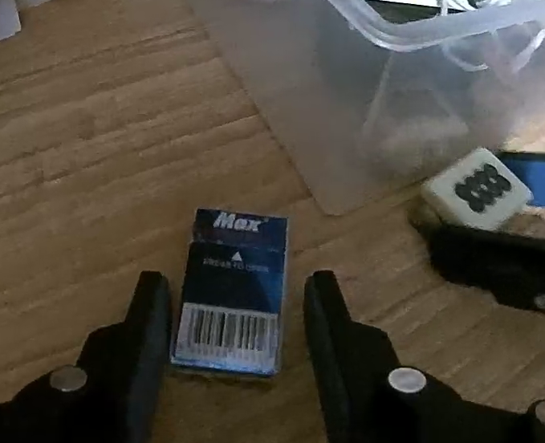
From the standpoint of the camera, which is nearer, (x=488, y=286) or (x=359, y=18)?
(x=359, y=18)

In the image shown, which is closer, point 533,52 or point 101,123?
point 533,52

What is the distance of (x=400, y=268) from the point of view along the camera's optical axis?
0.477 ft

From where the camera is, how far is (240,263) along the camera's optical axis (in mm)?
131

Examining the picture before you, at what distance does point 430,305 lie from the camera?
14.0cm

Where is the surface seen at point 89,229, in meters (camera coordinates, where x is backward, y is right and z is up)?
(-0.140, -0.054, -0.003)

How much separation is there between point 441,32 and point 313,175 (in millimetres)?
67

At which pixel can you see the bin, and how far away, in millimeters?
[522,22], 100 millimeters

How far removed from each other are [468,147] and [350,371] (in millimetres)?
104

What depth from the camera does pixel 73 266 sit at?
5.21 inches

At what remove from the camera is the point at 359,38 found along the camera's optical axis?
0.313 feet

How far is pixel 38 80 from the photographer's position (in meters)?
0.169

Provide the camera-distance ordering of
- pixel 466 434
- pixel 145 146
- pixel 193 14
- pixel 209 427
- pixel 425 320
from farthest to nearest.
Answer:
pixel 193 14
pixel 145 146
pixel 425 320
pixel 209 427
pixel 466 434

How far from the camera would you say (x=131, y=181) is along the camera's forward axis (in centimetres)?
15.0

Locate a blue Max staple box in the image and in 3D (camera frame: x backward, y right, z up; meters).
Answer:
(234,292), at (-0.127, -0.010, -0.018)

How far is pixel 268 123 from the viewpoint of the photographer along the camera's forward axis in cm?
16.8

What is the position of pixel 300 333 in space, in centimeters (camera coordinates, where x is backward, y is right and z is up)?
(-13.1, 0.8, -3.0)

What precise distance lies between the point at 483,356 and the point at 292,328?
5.7cm

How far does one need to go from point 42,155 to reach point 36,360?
7.0 centimetres
